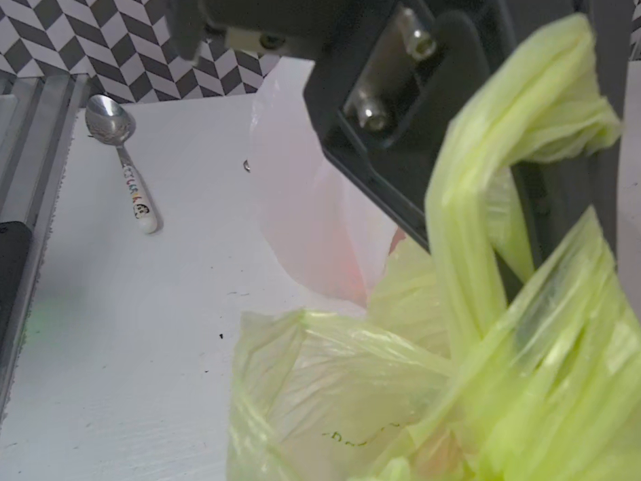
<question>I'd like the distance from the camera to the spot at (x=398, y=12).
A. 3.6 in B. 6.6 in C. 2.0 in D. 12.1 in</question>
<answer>A</answer>
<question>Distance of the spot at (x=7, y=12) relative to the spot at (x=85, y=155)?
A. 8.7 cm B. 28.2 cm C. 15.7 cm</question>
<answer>C</answer>
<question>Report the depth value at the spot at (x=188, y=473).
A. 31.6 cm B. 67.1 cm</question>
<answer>A</answer>
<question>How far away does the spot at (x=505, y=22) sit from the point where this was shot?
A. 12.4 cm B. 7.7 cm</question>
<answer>B</answer>
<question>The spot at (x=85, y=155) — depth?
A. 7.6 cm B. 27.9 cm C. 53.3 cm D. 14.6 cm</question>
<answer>C</answer>
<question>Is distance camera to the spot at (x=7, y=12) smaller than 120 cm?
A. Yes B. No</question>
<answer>A</answer>
